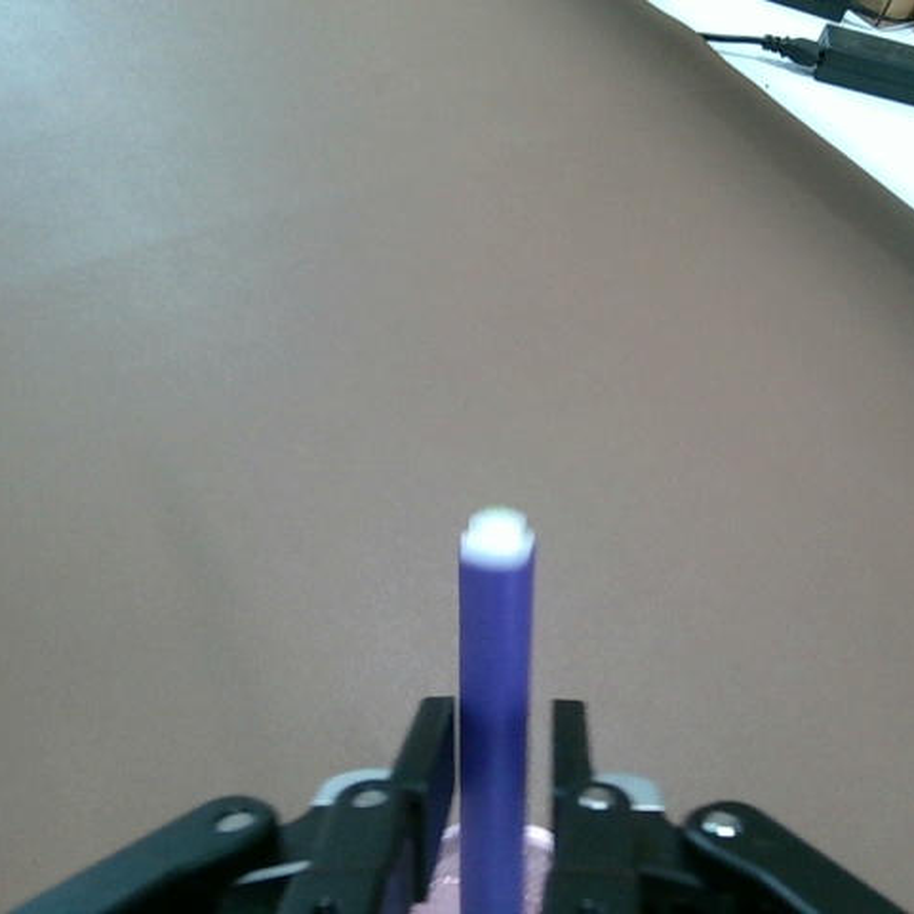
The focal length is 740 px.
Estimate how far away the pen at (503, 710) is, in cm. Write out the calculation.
Real size ≈ 1.4 cm
Edge pixels: (459, 710), (528, 710)
Apparent size = 528 - 459 = 69 px
Depth = focal length · real size / apparent size = 740 · 1.4 / 69 = 15.0 cm
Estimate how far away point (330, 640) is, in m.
0.30
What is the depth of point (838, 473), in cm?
39.0
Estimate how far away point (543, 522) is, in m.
0.35
